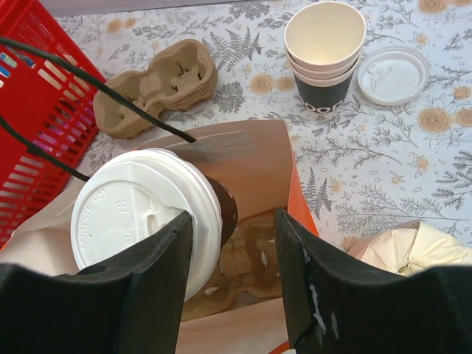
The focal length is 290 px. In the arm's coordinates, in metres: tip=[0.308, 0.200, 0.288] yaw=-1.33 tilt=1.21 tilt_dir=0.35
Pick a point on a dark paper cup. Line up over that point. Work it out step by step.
Dark paper cup: pixel (321, 96)
Going straight down, the gripper lands at: (290, 255)
Offset right in the image ≈ 0.059 m
Offset up in the image ≈ 0.199 m
Image right, in the arm's axes = (cos(yaw), sin(yaw)) = (cos(-1.33), sin(-1.33)) = (0.238, -0.971)
Image up, in the arm's axes = (-sin(yaw), cos(yaw)) = (0.971, 0.238)
Move = offset right × image right + offset up × image up = 0.059 × (0.238, -0.971) + 0.199 × (0.971, 0.238) = (0.207, -0.010) m
Goal = tip + move = (0.308, 0.200) + (0.207, -0.010) = (0.515, 0.190) m
Length of the move = √(0.207² + (-0.010)²) = 0.207 m
Lined up before moving (within 0.02 m)? 0.207 ≥ 0.02, so no
